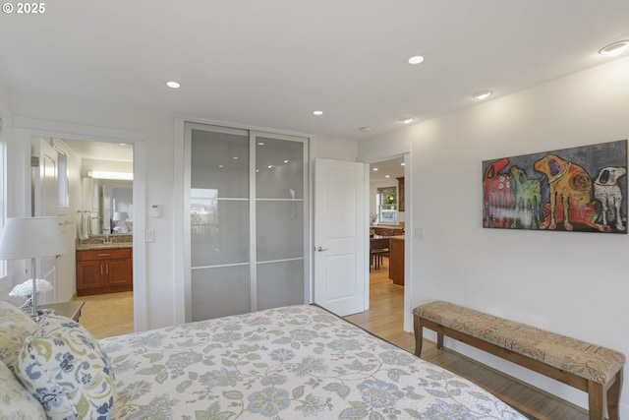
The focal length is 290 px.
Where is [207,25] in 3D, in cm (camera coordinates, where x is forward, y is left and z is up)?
(158, 58, 101)

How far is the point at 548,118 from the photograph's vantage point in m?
2.24

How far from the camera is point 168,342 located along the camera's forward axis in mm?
1622

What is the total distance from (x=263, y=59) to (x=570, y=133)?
2273 mm

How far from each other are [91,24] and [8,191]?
172 centimetres

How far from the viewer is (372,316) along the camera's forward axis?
395cm

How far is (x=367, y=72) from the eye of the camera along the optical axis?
2.11 metres

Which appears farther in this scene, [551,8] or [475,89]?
[475,89]

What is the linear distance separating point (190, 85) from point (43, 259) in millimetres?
2295

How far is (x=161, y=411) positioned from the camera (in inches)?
41.5

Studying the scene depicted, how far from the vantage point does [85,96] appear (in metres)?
2.59

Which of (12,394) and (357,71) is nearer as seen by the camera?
(12,394)

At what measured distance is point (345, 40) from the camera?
1.72m

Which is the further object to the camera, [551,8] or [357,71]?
[357,71]

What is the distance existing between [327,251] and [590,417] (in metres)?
2.68

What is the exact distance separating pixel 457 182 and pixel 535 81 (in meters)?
1.02

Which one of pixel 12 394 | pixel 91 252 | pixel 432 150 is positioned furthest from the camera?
pixel 91 252

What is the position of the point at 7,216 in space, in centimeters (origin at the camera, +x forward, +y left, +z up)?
(231, 246, -6)

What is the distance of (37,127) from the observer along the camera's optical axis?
2.50 m

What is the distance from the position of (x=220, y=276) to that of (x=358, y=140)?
2.61 metres

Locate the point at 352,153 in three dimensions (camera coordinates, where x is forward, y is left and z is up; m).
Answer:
(4.23, -0.55, 0.82)

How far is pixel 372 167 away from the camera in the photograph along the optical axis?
7.06 meters

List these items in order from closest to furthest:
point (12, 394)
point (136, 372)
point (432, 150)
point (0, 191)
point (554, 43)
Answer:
point (12, 394)
point (136, 372)
point (554, 43)
point (0, 191)
point (432, 150)
